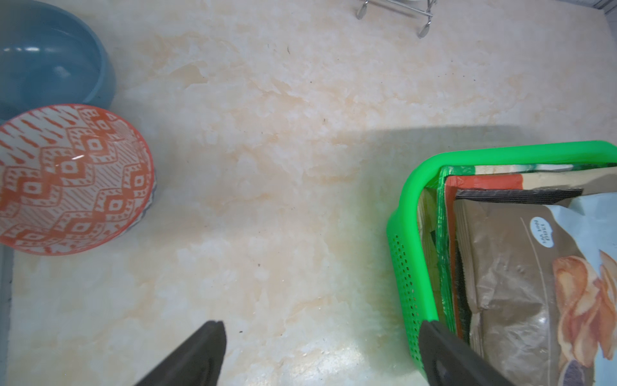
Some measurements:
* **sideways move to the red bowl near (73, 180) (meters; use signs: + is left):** 0.219
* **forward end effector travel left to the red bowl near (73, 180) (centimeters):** 12.1
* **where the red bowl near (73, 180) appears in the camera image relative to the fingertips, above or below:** above
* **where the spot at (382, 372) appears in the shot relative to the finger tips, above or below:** below
